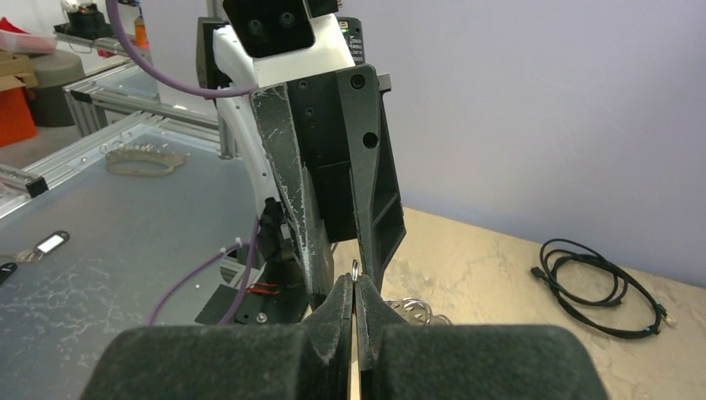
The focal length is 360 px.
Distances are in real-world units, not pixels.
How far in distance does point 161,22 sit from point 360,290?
897 mm

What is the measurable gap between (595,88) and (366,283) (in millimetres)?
607

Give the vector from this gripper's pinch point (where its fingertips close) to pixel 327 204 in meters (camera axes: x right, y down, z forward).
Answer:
(-0.017, -0.026, 0.069)

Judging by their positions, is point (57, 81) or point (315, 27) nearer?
point (315, 27)

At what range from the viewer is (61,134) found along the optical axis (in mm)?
2185

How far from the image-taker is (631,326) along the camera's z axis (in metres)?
0.571

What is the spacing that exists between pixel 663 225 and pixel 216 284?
2.537 ft

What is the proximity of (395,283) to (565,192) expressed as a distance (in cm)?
36.3

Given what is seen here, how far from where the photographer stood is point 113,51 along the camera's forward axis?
128.8cm

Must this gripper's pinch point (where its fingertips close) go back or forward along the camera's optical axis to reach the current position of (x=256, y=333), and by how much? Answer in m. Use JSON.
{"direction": "back", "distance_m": 0.114}

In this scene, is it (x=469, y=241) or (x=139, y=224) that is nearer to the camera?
(x=139, y=224)

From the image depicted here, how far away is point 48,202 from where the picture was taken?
0.605 m

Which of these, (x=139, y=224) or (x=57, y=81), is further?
(x=57, y=81)

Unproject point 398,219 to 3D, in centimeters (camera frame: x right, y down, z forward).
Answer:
(2.3, 0.9, 21.9)

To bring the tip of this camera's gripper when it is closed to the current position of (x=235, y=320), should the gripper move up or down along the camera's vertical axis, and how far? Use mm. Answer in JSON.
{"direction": "down", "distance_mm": 128}

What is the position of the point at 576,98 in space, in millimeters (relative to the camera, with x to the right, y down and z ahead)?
(348, -170, 575)

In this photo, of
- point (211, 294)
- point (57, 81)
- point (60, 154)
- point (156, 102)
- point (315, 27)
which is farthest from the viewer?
point (57, 81)

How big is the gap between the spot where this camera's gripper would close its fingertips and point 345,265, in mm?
444

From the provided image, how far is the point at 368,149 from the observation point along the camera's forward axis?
7.24 inches

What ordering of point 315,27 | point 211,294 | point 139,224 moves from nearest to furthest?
point 315,27 < point 211,294 < point 139,224

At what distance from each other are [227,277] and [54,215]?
318mm

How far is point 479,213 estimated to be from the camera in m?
0.728

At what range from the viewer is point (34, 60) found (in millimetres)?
2078

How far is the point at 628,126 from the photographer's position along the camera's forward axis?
57.7cm

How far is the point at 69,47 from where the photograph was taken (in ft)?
7.400

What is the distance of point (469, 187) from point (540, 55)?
256mm

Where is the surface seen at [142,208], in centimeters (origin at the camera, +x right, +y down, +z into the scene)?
(-37.7, 0.7, 62.4)
